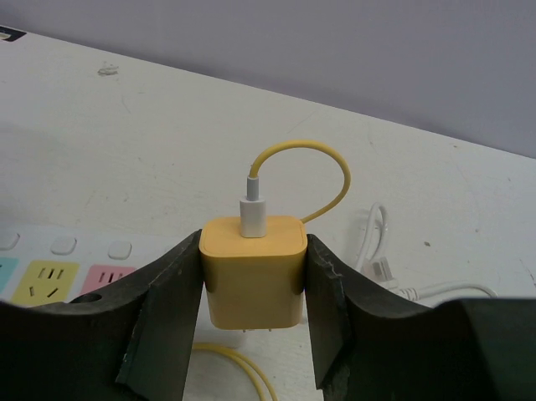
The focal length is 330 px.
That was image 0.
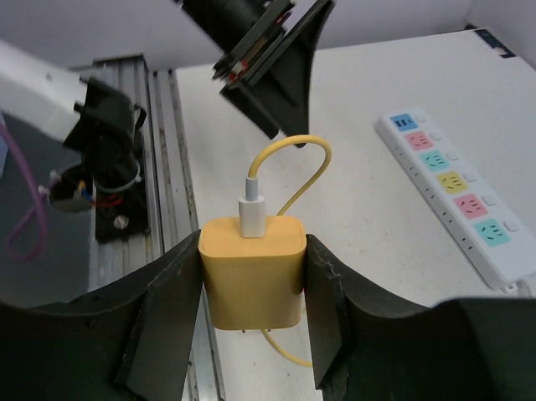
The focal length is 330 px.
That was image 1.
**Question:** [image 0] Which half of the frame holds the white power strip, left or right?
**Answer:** Left.

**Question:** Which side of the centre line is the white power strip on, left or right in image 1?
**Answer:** Right.

